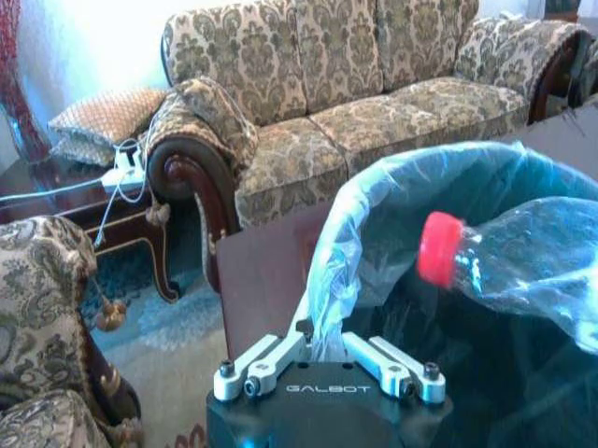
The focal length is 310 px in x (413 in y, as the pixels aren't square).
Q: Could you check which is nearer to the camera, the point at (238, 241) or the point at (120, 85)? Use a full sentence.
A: Between the point at (120, 85) and the point at (238, 241), the nearer to the camera turns out to be the point at (238, 241).
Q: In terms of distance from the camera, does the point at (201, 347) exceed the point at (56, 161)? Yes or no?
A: No.
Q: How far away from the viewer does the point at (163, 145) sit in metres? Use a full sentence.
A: The camera is separated from the point at (163, 145) by 1.20 meters.
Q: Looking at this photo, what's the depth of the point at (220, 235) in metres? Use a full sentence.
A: Along the camera's viewing axis, the point at (220, 235) is 1.37 meters out.
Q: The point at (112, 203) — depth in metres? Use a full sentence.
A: The estimated depth of the point at (112, 203) from the camera is 1.28 meters.
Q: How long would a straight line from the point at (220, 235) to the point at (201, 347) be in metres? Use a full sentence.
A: The 3D distance between the point at (220, 235) and the point at (201, 347) comes to 0.38 meters.
